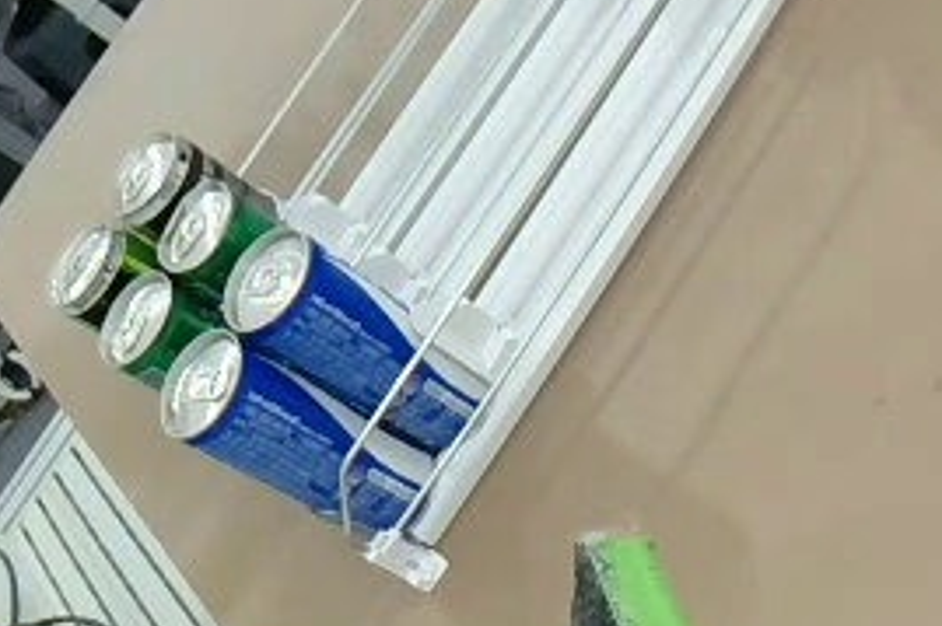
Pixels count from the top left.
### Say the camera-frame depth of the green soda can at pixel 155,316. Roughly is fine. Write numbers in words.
sixty centimetres

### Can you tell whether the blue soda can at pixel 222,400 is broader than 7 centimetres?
no

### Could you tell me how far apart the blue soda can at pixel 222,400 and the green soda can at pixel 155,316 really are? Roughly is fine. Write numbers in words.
nine centimetres

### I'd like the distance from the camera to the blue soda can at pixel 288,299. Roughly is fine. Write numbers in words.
fifty-three centimetres

